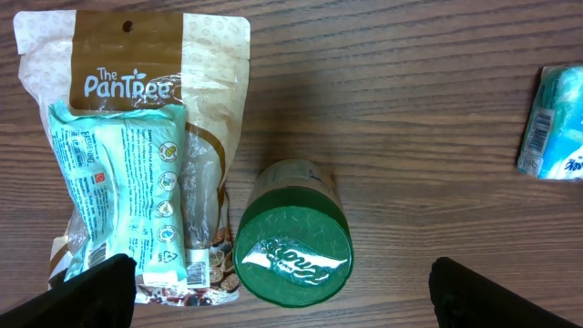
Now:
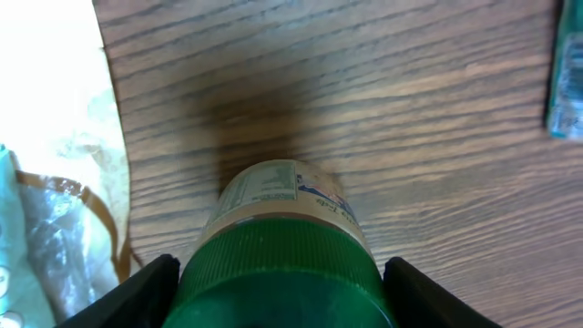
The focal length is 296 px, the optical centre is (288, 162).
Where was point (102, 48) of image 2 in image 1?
[247, 59]
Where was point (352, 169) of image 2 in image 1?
[381, 166]
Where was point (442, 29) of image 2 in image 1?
[457, 87]
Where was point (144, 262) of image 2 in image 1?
[230, 199]
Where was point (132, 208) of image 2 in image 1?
[234, 160]
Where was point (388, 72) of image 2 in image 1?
[417, 107]
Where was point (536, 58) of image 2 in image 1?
[517, 118]
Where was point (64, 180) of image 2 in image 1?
[208, 133]
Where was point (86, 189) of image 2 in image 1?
[218, 141]
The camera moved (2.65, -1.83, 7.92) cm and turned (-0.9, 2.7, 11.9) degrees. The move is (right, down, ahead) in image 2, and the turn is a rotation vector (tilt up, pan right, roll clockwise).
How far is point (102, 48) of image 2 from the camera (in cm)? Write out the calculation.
Match in image 1: (247, 59)
Lens distortion: small
Without the rotation = (247, 59) rotated by (0.9, -2.7, -11.9) degrees = (211, 65)
Disparity in x = 211 − 102 = 109 px
Pixels from centre = 211 − 288 = -77 px
Depth = (focal length × move right − pixels from centre × move ahead) / disparity = (296 × 2.65 − (-77) × 7.92) / 109 = (784.4 − (-609.84)) / 109 = 1394.24 / 109 = 12.8 cm
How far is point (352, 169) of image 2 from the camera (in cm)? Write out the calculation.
Match in image 1: (381, 166)
Lens distortion: small
Without the rotation = (381, 166) rotated by (0.9, -2.7, -11.9) degrees = (364, 144)
Disparity in y = 144 − 169 = -25 px
Pixels from centre = 144 − 162 = -18 px
Depth = (focal length × move down − pixels from centre × move ahead) / disparity = (296 × (-1.83) − (-18) × 7.92) / (-25) = (-541.68 − (-142.56)) / (-25) = -399.12 / (-25) = 16.0 cm
